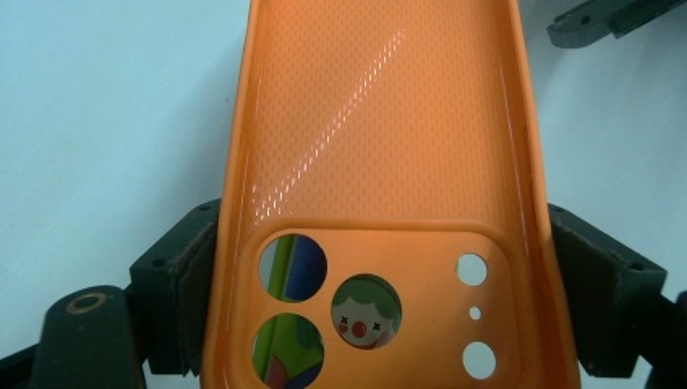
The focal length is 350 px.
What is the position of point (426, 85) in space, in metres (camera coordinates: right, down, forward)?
(0.023, -0.030, 0.096)

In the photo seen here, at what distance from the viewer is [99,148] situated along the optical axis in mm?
167

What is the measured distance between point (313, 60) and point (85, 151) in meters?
0.135

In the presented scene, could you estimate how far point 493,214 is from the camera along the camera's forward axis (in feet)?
0.277

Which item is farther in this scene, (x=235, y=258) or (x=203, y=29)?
(x=203, y=29)

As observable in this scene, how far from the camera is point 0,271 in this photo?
14.9 cm

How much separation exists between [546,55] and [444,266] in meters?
0.175

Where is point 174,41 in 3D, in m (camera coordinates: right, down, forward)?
(-0.090, -0.082, 0.186)

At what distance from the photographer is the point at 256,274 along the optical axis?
80mm

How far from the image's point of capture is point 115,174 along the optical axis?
16.3 centimetres

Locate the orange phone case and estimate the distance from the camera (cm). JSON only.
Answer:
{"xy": [381, 122], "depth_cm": 9.3}

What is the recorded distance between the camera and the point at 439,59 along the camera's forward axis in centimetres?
9.9

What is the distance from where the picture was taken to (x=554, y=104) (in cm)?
18.7

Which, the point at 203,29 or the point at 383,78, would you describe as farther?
the point at 203,29

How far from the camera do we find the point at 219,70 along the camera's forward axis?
0.599 feet

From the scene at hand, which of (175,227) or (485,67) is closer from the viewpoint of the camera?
(175,227)

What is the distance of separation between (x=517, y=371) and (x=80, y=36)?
241 millimetres
